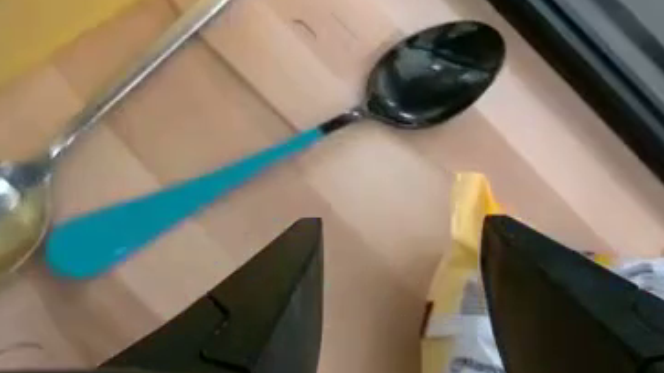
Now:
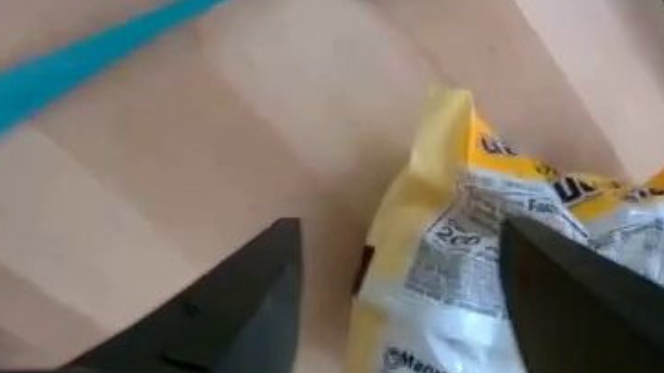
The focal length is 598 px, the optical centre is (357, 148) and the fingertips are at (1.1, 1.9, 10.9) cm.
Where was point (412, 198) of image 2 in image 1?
[456, 263]
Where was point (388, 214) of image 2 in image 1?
[441, 278]
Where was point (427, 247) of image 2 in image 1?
[471, 285]
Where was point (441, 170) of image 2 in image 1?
[474, 231]
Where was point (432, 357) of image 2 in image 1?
[486, 357]
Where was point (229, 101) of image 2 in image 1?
[320, 209]
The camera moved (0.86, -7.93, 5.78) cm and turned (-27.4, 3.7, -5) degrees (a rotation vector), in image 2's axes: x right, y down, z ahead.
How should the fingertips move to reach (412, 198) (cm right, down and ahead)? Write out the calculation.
In image 1: (456, 263)
Lens distortion: small
Without the rotation = (456, 263) rotated by (27.4, -3.7, 5) degrees = (420, -22)
Parallax in y = -22 - 198 = -220 px
Pixels from centre = -22 - 148 = -170 px
Depth = (focal length * move down - pixels from centre * move ahead) / parallax = (598 * (-7.93) - (-170) * 5.78) / (-220) = (-4742.14 - (-982.6)) / (-220) = -3759.54 / (-220) = 17.1 cm
Right of the camera = (x - centre x) * depth / focal length = (412 - 357) * 17.1 / 598 = 1.6 cm
Down from the camera = (y - centre y) * depth / focal length = (198 - 148) * 17.1 / 598 = 1.4 cm
Offset = (right, down, depth) - fingertips = (1.6, 1.4, 17.1) - (1.1, 1.9, 10.9) = (0.5, -0.5, 6.2) cm
Between the fingers? no
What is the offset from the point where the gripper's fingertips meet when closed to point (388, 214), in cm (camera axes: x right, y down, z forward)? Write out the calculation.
In image 1: (441, 278)
Lens distortion: small
Without the rotation = (441, 278) rotated by (27.4, -3.7, 5) degrees = (403, -8)
Parallax in y = -8 - 214 = -222 px
Pixels from centre = -8 - 148 = -156 px
Depth = (focal length * move down - pixels from centre * move ahead) / parallax = (598 * (-7.93) - (-156) * 5.78) / (-222) = (-4742.14 - (-901.68)) / (-222) = -3840.46 / (-222) = 17.3 cm
Right of the camera = (x - centre x) * depth / focal length = (388 - 357) * 17.3 / 598 = 0.9 cm
Down from the camera = (y - centre y) * depth / focal length = (214 - 148) * 17.3 / 598 = 1.9 cm
Offset = (right, down, depth) - fingertips = (0.9, 1.9, 17.3) - (1.1, 1.9, 10.9) = (-0.2, 0.0, 6.4) cm
Between the fingers? no
